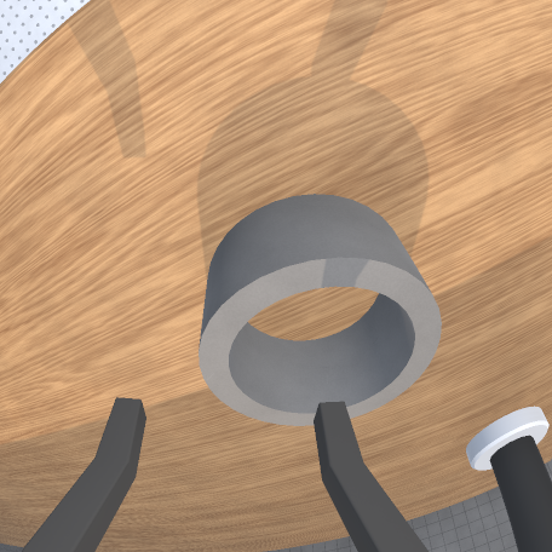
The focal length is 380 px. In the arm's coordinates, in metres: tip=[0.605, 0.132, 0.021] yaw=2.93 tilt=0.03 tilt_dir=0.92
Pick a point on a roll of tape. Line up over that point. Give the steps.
Roll of tape: pixel (299, 262)
Spot straight below the gripper: (234, 288)
Error right in the picture ≈ 0.021 m
Error up in the picture ≈ 0.049 m
Picture right, in the arm's axes = (cos(yaw), sin(yaw)) = (cos(2.93), sin(2.93)) = (-0.978, 0.210)
Picture up, in the arm's axes = (-sin(yaw), cos(yaw)) = (-0.210, -0.978)
Move = error right × picture right + error up × picture up = 0.021 × (-0.978, 0.210) + 0.049 × (-0.210, -0.978) = (-0.031, -0.044) m
Target = tip + move = (0.605, 0.132) + (-0.031, -0.044) = (0.574, 0.088) m
Distance to move = √((-0.031)² + (-0.044)²) = 0.054 m
Lined up already (within 0.02 m)? 0.054 ≥ 0.02, so no
